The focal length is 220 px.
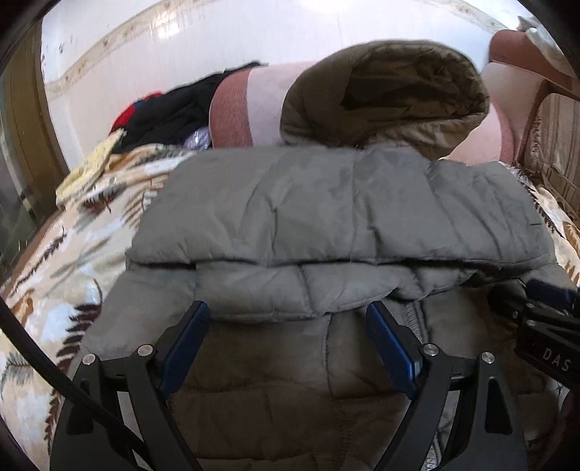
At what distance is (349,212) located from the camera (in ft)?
0.44

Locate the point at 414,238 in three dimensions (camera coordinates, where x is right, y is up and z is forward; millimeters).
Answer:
(74, 3, 116)

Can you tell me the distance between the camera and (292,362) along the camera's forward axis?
0.11 metres

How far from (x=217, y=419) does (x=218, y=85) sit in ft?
2.00

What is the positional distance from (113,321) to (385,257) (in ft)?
0.66

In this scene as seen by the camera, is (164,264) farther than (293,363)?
Yes

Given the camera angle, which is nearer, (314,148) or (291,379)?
(291,379)

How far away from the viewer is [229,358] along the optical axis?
0.365 feet

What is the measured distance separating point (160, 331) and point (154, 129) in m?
0.55

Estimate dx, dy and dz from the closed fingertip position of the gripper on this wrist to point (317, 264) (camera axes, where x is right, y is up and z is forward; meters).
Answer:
(0.017, 0.022, 0.003)

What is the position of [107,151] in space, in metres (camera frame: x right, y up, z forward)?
(-0.507, 0.255, 0.429)

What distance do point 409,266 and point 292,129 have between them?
0.833 ft

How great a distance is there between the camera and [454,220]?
0.414 ft

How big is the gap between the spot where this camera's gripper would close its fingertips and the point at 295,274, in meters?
0.02

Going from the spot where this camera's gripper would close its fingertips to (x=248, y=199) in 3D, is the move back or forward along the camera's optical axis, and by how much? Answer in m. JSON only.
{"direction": "forward", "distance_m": 0.020}

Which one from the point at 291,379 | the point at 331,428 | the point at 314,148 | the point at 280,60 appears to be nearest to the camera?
the point at 331,428

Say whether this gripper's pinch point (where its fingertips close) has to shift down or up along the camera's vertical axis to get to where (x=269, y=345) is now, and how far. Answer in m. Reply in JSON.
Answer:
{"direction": "down", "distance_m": 0.024}

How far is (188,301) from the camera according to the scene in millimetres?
142

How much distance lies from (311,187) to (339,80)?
6.09 inches

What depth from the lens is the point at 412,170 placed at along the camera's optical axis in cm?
17.6

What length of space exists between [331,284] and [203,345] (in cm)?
8.5

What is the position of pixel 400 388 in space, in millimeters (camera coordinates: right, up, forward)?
(42, -55, 63)

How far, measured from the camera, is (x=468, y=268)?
118mm

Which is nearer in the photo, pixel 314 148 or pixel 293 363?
pixel 293 363

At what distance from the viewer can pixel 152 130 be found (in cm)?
45.1

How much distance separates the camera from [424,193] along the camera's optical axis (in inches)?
5.86

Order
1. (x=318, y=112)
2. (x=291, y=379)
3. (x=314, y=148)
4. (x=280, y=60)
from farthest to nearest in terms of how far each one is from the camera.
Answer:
(x=280, y=60) → (x=318, y=112) → (x=314, y=148) → (x=291, y=379)
